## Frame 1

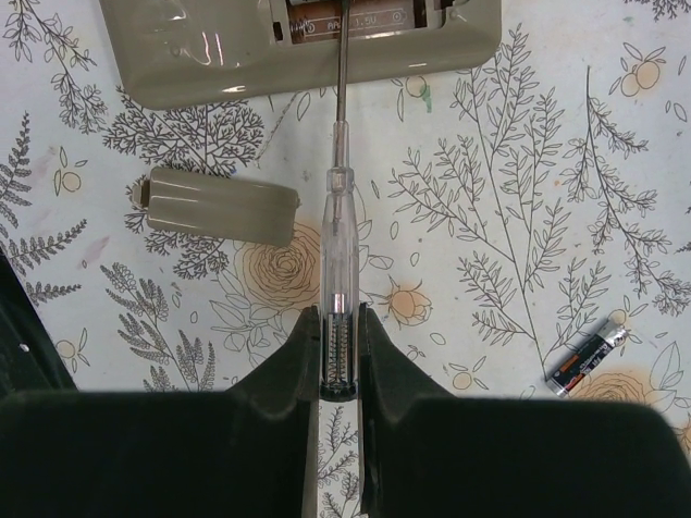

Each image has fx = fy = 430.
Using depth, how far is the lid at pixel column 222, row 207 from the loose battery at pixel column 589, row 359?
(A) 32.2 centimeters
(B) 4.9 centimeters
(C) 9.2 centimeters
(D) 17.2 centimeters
(D)
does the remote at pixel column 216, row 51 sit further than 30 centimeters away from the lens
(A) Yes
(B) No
(B)
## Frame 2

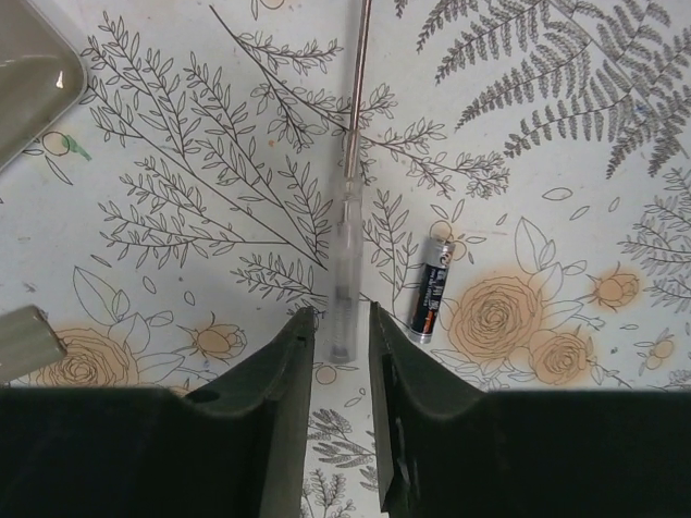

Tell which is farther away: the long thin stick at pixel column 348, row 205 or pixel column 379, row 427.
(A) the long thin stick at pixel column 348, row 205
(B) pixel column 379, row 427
(A)
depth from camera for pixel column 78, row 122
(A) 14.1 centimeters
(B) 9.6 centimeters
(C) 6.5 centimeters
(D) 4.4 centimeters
(A)
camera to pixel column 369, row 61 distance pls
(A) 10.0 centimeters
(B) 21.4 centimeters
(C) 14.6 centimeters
(C)
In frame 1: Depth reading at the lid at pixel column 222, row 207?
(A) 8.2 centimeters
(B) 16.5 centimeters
(B)
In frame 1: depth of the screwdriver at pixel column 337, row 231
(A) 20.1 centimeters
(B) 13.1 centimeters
(B)
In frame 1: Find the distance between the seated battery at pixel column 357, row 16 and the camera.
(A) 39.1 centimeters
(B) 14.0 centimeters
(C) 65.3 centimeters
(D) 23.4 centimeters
(B)
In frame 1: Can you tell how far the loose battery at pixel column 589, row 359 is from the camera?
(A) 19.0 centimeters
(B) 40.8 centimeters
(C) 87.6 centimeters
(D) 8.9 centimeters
(A)
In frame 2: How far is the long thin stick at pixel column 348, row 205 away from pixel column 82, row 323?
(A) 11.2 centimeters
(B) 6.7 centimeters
(A)
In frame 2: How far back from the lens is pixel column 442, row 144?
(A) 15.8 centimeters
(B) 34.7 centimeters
(A)
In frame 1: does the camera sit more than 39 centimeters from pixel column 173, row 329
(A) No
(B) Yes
(A)
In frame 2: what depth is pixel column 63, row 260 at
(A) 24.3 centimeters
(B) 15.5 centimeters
(B)
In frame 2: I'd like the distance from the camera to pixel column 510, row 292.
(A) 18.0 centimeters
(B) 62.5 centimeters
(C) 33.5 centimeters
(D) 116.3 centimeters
(A)
